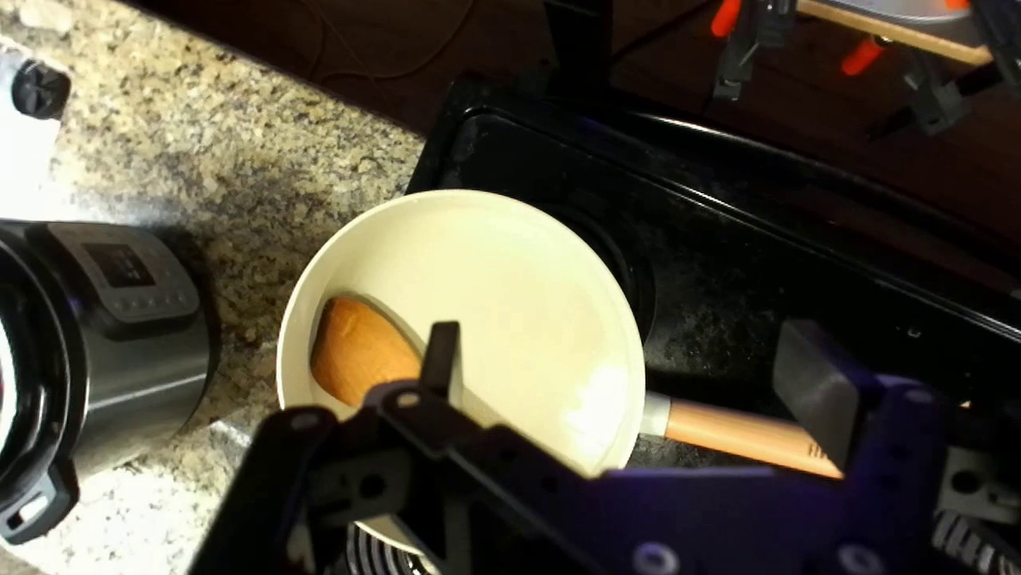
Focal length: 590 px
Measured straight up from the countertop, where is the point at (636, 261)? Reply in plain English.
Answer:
Measured up from the countertop, the point at (636, 261) is at 4.6cm.
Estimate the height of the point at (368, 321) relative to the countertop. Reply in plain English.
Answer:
Relative to the countertop, the height of the point at (368, 321) is 8.1cm.
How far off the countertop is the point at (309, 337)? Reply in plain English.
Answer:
Relative to the countertop, the height of the point at (309, 337) is 9.1cm.
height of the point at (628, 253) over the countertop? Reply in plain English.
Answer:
Measured up from the countertop, the point at (628, 253) is at 4.6cm.
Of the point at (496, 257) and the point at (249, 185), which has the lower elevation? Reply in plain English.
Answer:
The one that's lower is the point at (249, 185).
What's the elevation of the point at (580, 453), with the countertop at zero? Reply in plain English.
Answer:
Measured up from the countertop, the point at (580, 453) is at 7.5cm.
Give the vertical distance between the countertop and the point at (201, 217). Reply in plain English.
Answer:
The point at (201, 217) is 0.0cm above the countertop.
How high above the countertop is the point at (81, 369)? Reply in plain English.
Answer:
Measured up from the countertop, the point at (81, 369) is at 18.0cm.
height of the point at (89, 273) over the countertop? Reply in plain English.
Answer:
Measured up from the countertop, the point at (89, 273) is at 14.9cm.
